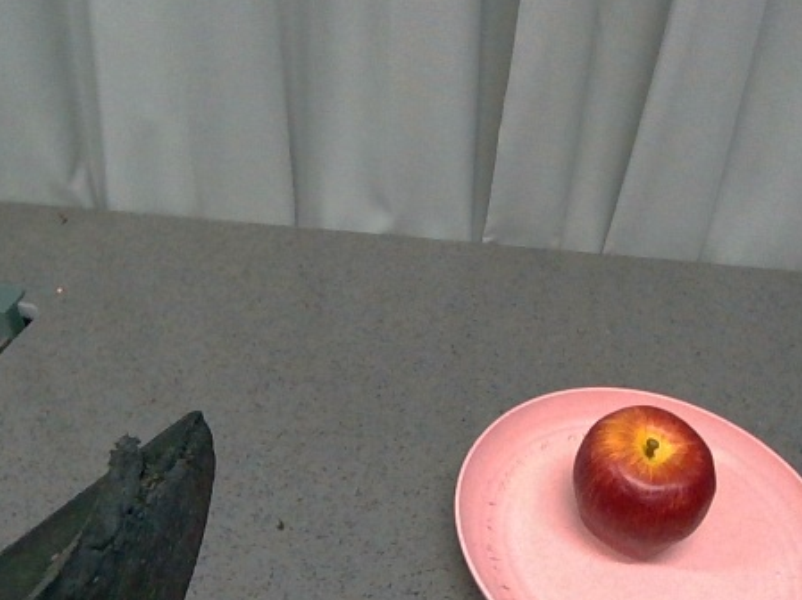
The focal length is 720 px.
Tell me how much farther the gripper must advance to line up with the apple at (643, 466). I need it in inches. Approximately 8.6 in.
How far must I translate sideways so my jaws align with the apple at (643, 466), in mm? Maybe 104 mm to the right.
